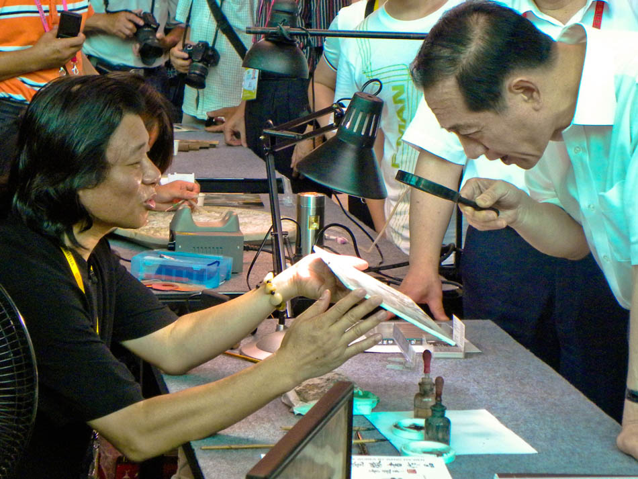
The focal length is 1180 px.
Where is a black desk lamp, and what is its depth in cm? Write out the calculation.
Position in the image: (324, 170)
Edge pixels: (246, 353), (358, 93)
Span in pixels = √((358 - 246)² + (353 - 93)²) = 283 px
True span ≈ 44.8 cm
Depth = focal length · true span / span in pixels = 1180 · 44.8 / 283 = 186.8 cm
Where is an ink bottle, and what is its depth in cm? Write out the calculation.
Position in the image: (424, 389)
Edge pixels: (422, 418), (428, 349)
Span in pixels = √((428 - 422)² + (418 - 349)²) = 69 px
True span ≈ 10.0 cm
Depth = focal length · true span / span in pixels = 1180 · 10.0 / 69 = 171.0 cm
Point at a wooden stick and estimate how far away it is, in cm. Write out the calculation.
Position in the image: (268, 445)
Edge pixels: (201, 448), (386, 440)
Span in pixels = √((386 - 201)² + (448 - 440)²) = 185 px
True span ≈ 25.6 cm
Depth = focal length · true span / span in pixels = 1180 · 25.6 / 185 = 163.3 cm
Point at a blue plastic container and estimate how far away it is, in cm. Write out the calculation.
Position in the image: (182, 267)
Edge pixels: (131, 263), (230, 270)
Span in pixels = √((230 - 131)² + (270 - 263)²) = 99 px
True span ≈ 19.5 cm
Depth = focal length · true span / span in pixels = 1180 · 19.5 / 99 = 232.4 cm
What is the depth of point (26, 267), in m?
1.691
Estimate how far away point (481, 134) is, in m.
1.793
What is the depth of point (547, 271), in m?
2.214
